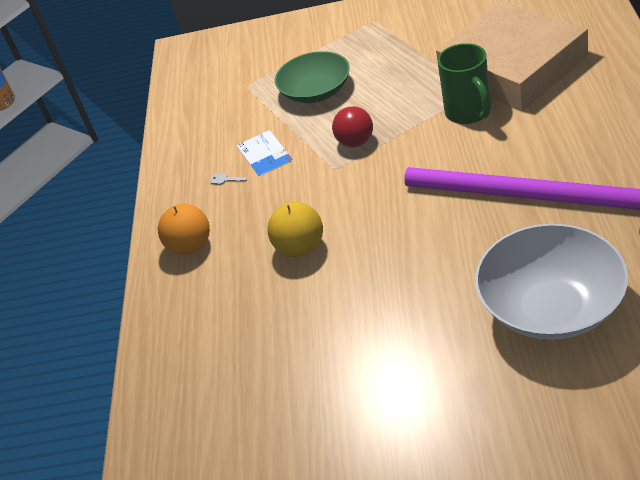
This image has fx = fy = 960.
Q1. Kindly provide the distance between the ball at (352, 126) and the card at (264, 153).
A: 2 cm
B: 15 cm
C: 7 cm
D: 4 cm
A1. B

Q2. Where along the depth axis is the card at (264, 153), counting from the camera?
A: 251 cm
B: 74 cm
C: 463 cm
D: 136 cm
A2. D

Q3. Say whether the point at (153, 124) sits closer to the lens than the mug at (464, 85) does.
A: No
B: Yes
A3. A

